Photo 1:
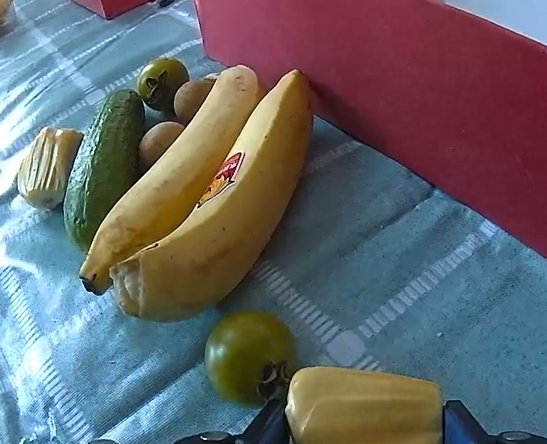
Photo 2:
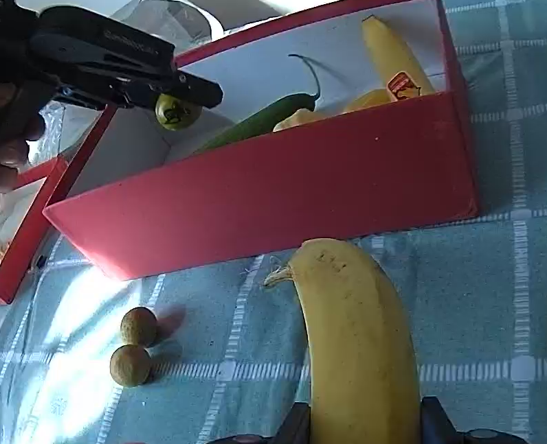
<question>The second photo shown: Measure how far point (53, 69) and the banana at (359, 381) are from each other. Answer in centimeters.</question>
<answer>26.1</answer>
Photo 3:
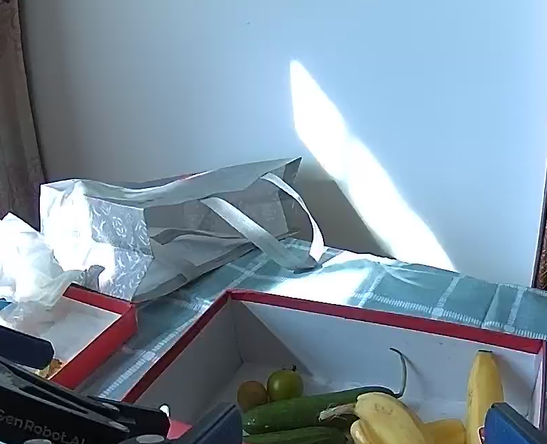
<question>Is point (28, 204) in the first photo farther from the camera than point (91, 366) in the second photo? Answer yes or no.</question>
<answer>no</answer>
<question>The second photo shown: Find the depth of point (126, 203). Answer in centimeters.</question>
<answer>35.1</answer>
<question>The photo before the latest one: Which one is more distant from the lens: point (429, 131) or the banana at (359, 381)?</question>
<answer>point (429, 131)</answer>
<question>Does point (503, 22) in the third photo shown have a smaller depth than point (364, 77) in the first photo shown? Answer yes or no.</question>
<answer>no</answer>
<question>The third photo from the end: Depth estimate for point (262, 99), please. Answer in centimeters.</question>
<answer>26.8</answer>
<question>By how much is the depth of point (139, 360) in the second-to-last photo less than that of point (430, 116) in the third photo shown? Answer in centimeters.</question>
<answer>42.1</answer>
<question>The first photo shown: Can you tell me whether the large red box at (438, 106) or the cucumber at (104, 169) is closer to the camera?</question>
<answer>large red box</answer>
